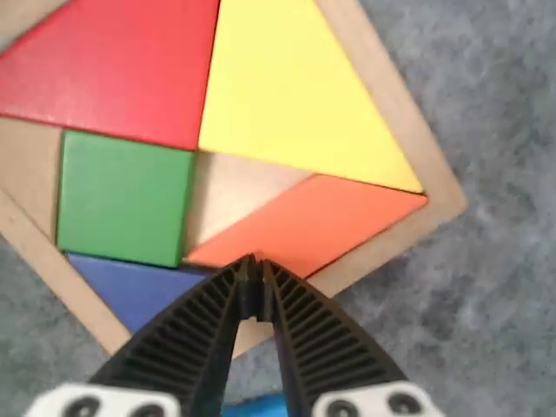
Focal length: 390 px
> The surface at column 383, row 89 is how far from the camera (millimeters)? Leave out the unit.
114
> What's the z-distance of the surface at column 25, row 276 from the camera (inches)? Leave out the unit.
5
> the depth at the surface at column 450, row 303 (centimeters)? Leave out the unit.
14
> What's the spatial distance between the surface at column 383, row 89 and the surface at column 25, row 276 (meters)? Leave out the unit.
0.13
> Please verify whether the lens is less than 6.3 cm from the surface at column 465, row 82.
no
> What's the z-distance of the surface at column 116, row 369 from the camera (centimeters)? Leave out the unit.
8
